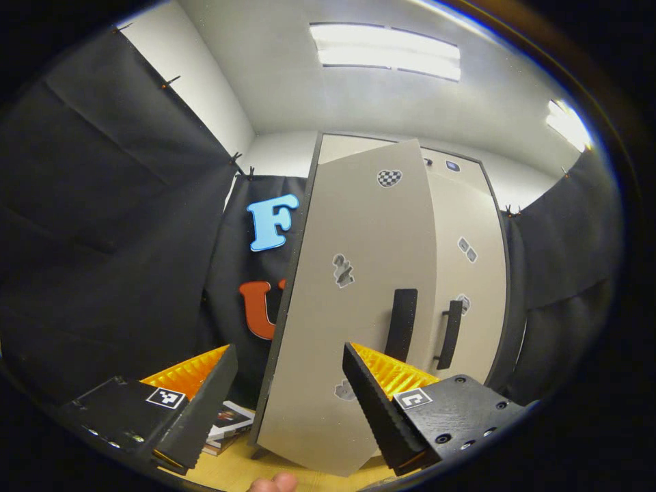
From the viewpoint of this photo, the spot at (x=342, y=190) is 406 mm away.
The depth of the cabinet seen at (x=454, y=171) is 478 mm.
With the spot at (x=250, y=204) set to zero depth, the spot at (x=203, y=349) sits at -273 mm.
